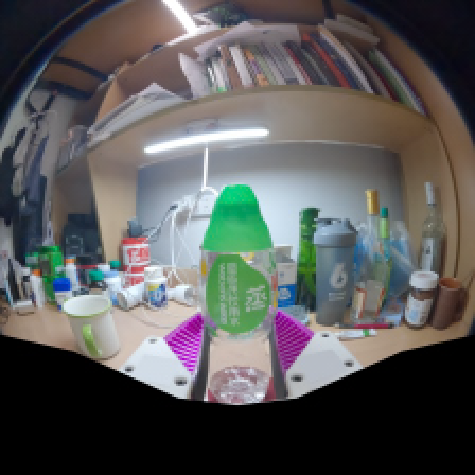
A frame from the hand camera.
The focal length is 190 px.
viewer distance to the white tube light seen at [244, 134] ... 0.354 m
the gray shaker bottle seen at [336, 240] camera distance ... 0.302 m
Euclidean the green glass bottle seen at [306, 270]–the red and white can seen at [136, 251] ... 0.496 m
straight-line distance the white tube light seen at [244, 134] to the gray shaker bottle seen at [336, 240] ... 0.282 m
